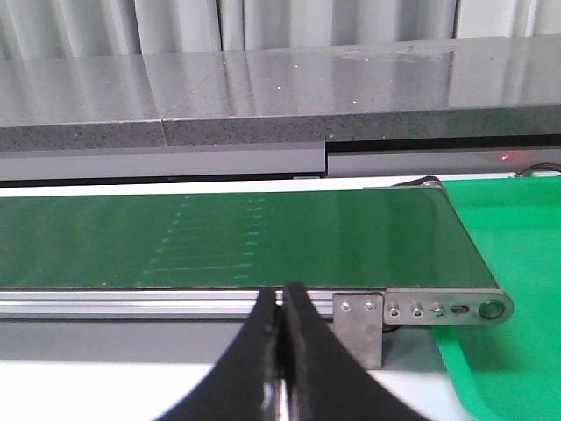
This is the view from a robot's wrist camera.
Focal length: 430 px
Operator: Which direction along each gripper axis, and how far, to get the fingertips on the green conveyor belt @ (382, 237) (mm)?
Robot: Right by 79 millimeters; down by 78 millimeters; forward by 215 millimeters.
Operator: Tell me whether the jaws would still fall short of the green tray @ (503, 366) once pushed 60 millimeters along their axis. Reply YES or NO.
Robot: YES.
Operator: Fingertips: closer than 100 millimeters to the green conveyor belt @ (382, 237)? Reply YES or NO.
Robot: NO.
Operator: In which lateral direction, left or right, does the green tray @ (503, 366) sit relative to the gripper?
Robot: Right.
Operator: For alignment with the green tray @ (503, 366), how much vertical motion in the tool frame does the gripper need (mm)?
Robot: Down by 148 millimeters.
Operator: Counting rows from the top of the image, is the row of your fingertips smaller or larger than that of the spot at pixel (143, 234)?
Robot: Larger.
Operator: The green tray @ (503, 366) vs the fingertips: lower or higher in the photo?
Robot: Lower.
